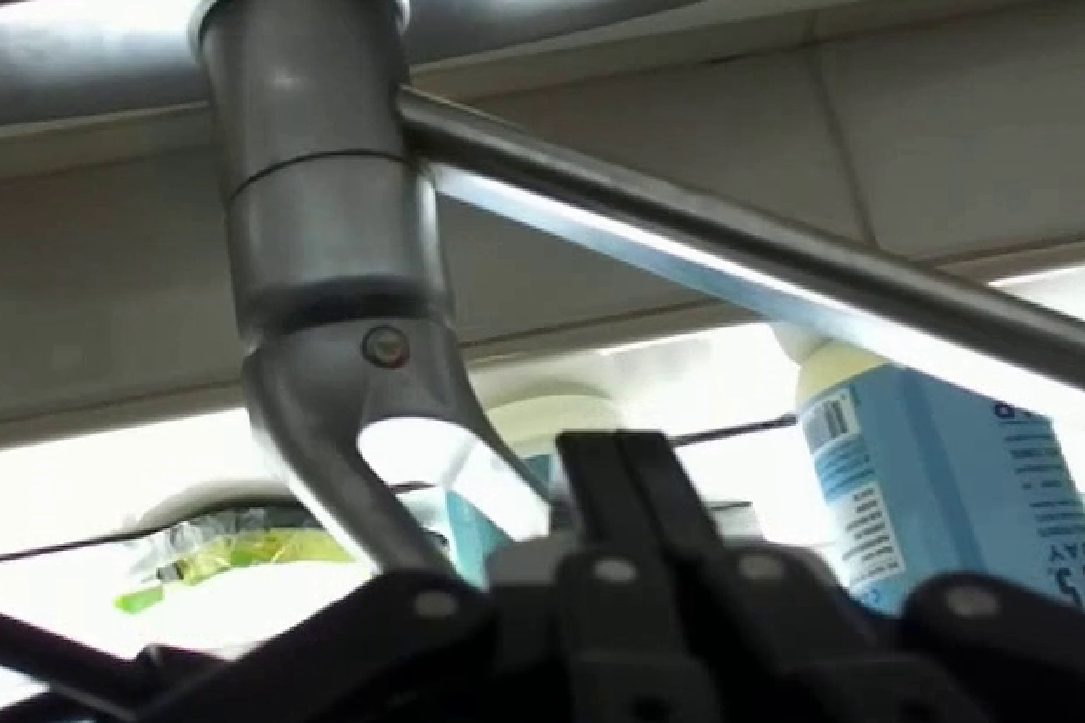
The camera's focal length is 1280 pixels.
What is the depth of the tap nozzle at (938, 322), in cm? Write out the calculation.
Actual size ≈ 2.0 cm
Endpoints: (922, 370), (954, 276)
Apparent size = √((954 - 922)² + (370 - 276)²) = 99 px
Distance from the camera = focal length · actual size / apparent size = 1280 · 2.0 / 99 = 25.9 cm
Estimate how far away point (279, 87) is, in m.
0.28
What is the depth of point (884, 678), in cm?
10.1
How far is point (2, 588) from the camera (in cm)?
45.8
